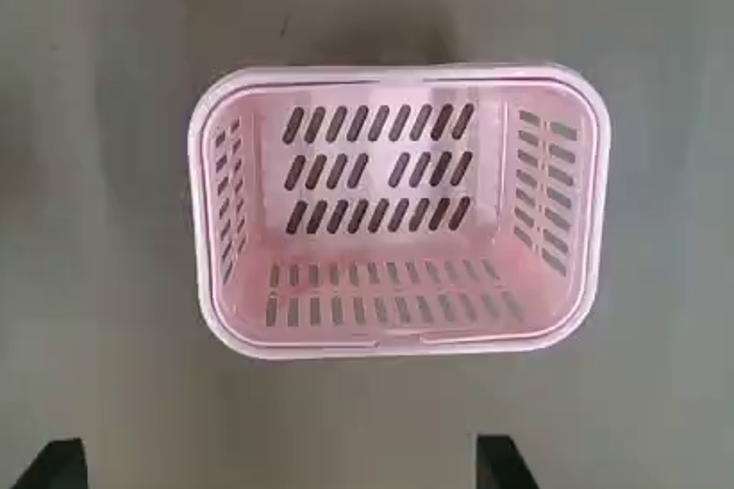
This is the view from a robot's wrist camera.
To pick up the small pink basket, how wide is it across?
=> 0.194 m
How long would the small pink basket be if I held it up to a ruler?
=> 0.274 m
